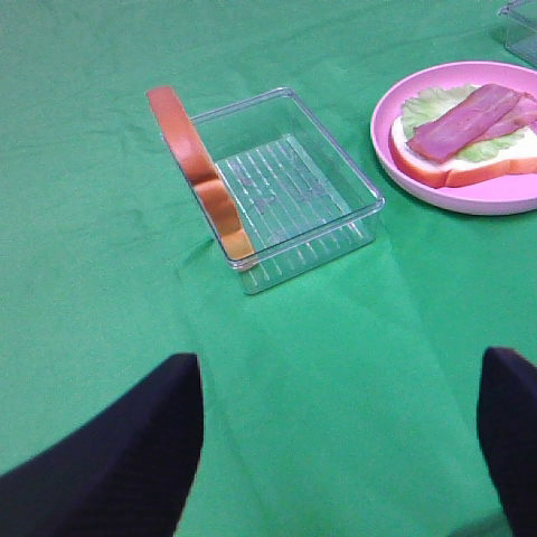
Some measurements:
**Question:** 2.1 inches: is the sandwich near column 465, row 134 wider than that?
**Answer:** Yes.

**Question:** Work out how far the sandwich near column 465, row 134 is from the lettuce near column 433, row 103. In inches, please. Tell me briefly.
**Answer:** That's roughly 2.8 inches.

